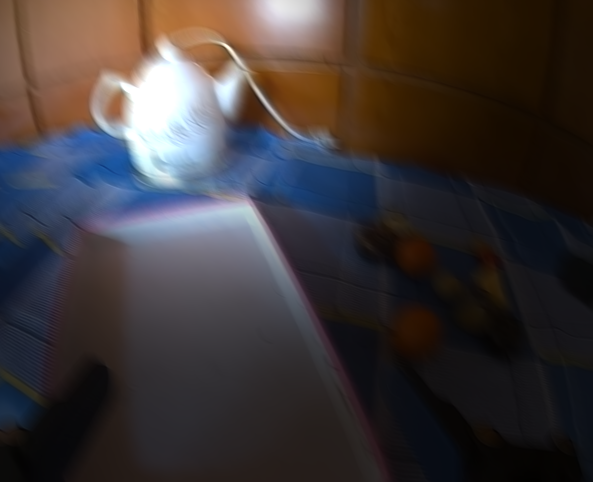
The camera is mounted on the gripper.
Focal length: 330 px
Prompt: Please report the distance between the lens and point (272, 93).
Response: 55 centimeters

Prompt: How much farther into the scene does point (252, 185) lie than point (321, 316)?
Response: 16 centimeters

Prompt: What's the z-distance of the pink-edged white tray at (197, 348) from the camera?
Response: 22 centimeters

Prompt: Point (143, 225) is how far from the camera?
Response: 31 centimeters

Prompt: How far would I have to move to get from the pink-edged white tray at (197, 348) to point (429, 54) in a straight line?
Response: 55 centimeters

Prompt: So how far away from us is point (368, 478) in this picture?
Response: 15 centimeters

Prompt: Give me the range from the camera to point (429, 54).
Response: 46 centimeters

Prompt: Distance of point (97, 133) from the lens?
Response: 61 centimeters

